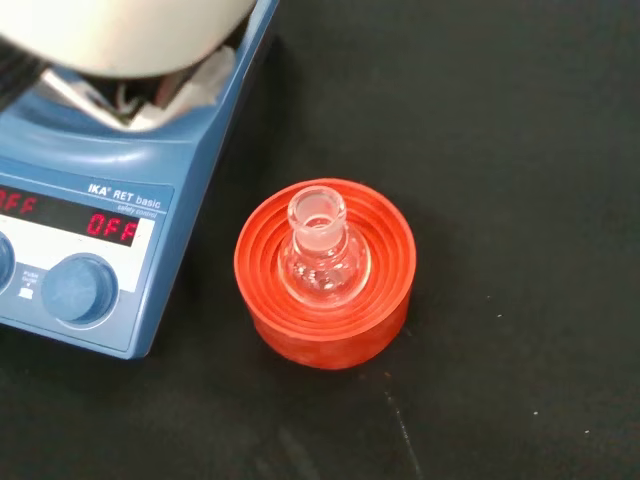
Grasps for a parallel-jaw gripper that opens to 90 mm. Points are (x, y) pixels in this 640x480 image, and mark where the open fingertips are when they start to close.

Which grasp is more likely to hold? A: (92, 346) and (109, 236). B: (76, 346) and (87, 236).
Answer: B

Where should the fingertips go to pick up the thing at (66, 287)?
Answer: [[62, 342], [92, 239]]

